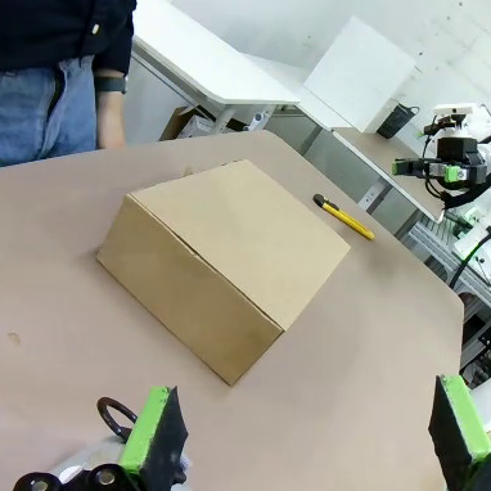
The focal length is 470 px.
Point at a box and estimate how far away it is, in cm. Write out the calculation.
Pixel: (216, 248)
Endpoints: (153, 187), (296, 316)
Span in pixels = sqrt((296 - 153)^2 + (316 - 187)^2) = 193 px
Actual span ≈ 17.3 cm
Depth = focal length * actual span / span in pixels = 470 * 17.3 / 193 = 42.1 cm
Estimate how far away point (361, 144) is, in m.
1.931
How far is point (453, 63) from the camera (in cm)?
282.1
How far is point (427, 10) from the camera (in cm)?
276.5
